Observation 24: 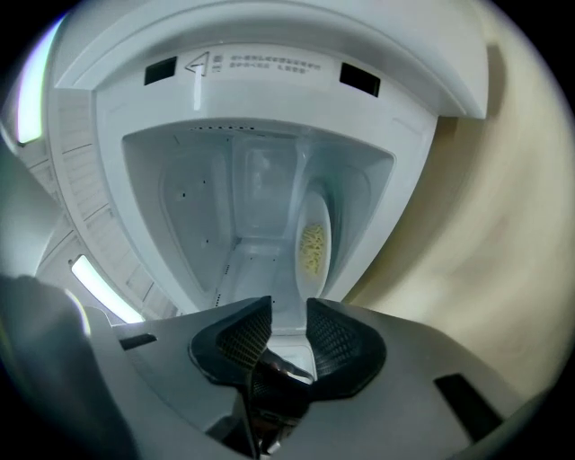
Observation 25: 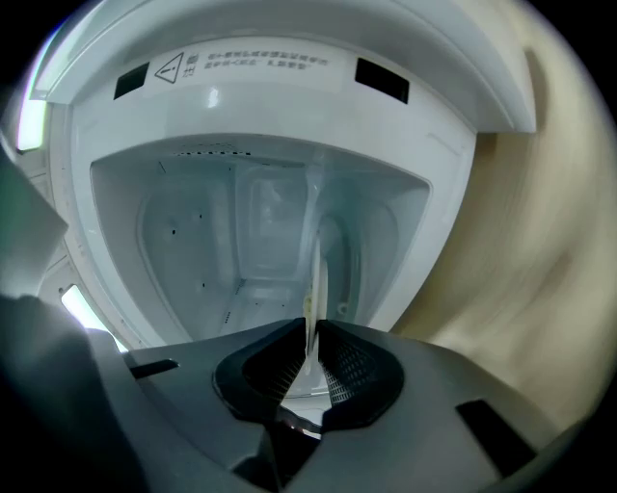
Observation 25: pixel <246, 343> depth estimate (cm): 6.2
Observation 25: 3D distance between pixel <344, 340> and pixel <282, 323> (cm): 4.2
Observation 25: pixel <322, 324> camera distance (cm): 9.6
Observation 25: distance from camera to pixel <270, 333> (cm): 7.6
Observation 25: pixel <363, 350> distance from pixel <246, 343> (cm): 5.9
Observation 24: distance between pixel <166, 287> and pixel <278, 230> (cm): 32.1
